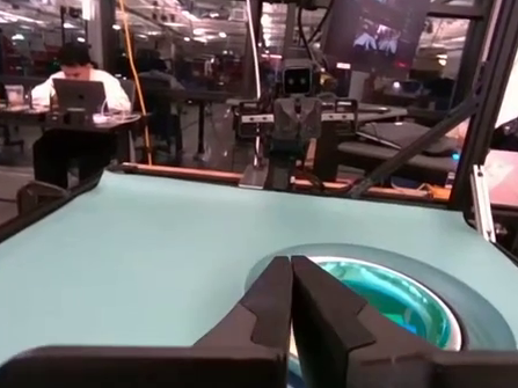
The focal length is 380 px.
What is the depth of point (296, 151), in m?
0.75
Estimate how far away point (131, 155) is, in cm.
243.4
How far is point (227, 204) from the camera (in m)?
0.71
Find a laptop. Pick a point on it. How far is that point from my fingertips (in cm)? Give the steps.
Where the fingertips would meet: at (287, 270), depth ~ 11.0 cm
Laptop: at (80, 95), depth ~ 225.9 cm
Forward = object depth - fingertip depth = 225.9 - 11.0 = 214.9 cm
Right of the fingertips ~ -105.2 cm
Down from the fingertips ~ -68.3 cm
Distance = sqrt(forward**2 + right**2 + down**2) = sqrt(214.9**2 + (-105.2)**2 + (-68.3)**2) = 248.8 cm
